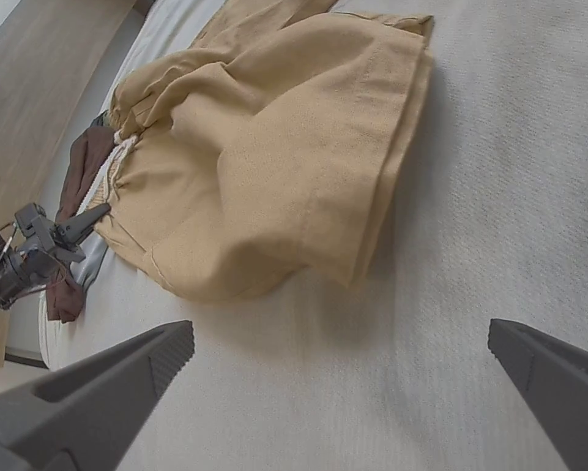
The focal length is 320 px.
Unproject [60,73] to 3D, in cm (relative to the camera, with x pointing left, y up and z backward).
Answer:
(85.2, 51.5, -89.9)

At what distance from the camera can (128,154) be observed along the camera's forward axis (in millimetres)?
406

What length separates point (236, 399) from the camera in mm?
193

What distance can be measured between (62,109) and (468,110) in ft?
4.06

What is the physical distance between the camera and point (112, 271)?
1.400 ft

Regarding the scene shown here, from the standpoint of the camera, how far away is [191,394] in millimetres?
227

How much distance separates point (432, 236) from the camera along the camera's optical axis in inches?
5.12

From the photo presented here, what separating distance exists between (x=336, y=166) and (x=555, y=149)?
0.293 ft

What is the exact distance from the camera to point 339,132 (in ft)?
0.41

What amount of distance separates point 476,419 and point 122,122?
500 mm

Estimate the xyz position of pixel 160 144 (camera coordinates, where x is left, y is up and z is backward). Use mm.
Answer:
(160, 102, -354)

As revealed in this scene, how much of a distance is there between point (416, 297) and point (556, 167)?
0.08 m

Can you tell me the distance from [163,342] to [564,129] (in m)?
0.16

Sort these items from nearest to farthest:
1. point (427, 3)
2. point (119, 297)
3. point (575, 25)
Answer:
point (575, 25) < point (427, 3) < point (119, 297)

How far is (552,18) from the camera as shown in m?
0.09

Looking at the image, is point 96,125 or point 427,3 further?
point 96,125

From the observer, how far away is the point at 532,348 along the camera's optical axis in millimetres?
66

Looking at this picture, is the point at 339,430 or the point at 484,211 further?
the point at 339,430

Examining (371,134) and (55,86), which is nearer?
(371,134)

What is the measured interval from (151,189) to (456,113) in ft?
1.07

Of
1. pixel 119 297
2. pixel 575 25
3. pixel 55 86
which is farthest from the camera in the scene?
pixel 55 86

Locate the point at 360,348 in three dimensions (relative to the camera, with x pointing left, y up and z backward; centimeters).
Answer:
(-2.9, -5.3, -14.4)

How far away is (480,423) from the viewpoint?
10.0cm
